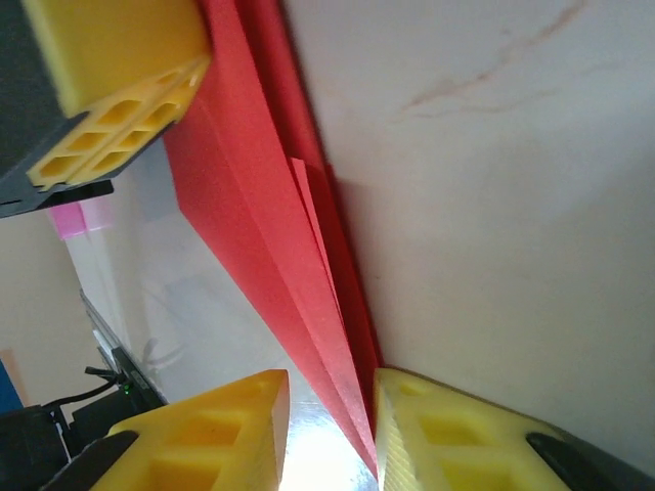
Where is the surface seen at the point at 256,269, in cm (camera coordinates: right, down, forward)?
(-2.2, 0.8, 12.7)

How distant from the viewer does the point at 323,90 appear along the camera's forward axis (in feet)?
0.268

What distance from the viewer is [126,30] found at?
0.086 m

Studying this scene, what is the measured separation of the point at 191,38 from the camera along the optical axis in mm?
93

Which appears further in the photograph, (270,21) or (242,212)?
(242,212)

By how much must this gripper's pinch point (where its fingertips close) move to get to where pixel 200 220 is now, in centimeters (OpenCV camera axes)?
(-4.8, -4.3, 5.7)

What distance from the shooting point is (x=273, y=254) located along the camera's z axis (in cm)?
11.1

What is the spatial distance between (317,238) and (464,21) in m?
0.051

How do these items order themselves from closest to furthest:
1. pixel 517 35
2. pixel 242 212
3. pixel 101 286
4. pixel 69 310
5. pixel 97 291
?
pixel 517 35, pixel 242 212, pixel 101 286, pixel 97 291, pixel 69 310

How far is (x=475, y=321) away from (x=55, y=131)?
9.4 cm

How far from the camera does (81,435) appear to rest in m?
0.366

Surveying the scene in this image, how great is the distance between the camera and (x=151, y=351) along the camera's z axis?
0.322 m

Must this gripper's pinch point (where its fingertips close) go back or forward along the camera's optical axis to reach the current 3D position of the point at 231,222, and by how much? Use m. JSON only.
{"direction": "forward", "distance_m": 0.035}

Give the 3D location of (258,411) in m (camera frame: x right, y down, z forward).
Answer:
(-0.012, 0.029, 0.070)

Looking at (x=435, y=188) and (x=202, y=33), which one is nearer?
(x=435, y=188)

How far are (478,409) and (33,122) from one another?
4.17 inches

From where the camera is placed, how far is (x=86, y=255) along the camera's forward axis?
447 mm

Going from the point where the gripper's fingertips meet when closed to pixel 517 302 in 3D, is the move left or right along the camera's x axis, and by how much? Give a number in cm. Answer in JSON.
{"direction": "right", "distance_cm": 2.9}

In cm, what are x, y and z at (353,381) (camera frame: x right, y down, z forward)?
(0.7, 3.3, 9.8)

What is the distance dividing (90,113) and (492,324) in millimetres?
93

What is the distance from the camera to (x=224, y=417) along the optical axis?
7.2 centimetres

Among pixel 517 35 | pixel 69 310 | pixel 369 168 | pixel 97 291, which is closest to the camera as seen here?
pixel 517 35

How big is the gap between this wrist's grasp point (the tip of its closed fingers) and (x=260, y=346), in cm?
6.1

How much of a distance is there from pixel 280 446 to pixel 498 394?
4.5cm

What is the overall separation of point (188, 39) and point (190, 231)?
0.090 metres

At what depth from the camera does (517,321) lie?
6.5cm

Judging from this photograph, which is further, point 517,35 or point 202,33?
point 202,33
